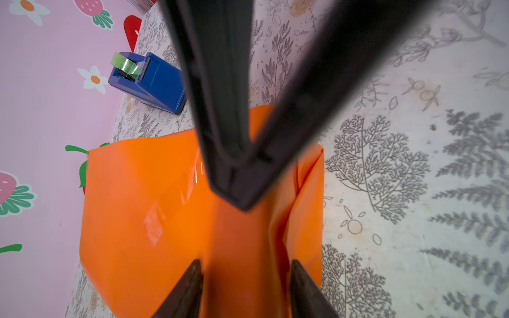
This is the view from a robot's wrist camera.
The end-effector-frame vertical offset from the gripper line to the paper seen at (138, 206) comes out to 0.7 centimetres up.
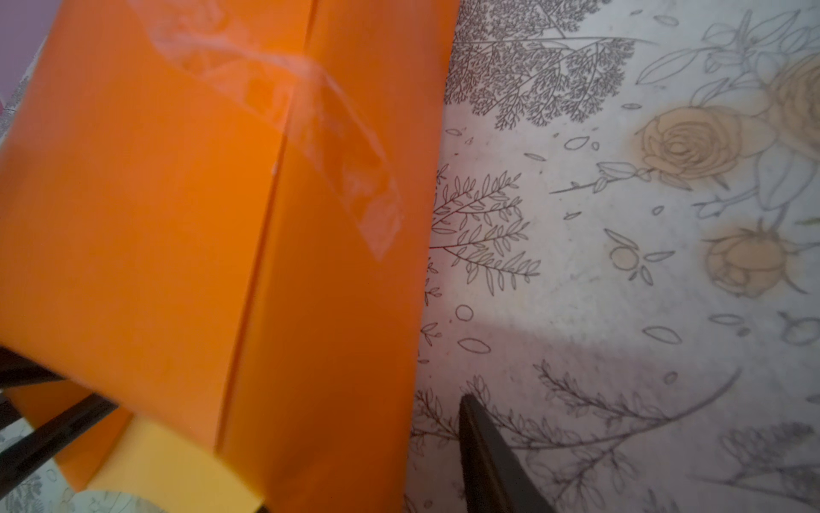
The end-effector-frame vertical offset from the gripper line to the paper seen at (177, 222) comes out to 6.7 centimetres up.
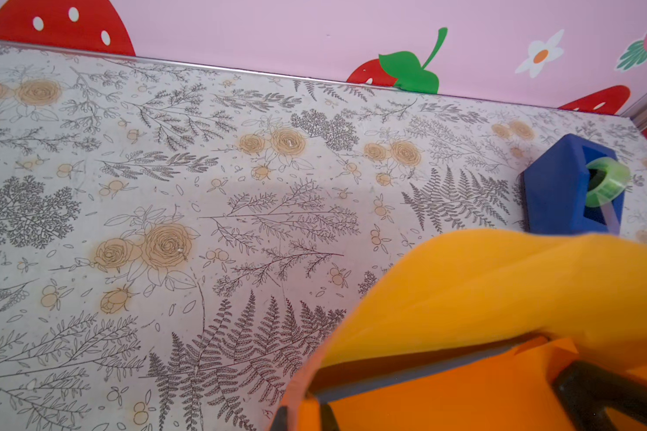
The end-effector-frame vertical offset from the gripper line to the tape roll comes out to 1.8 centimetres up.
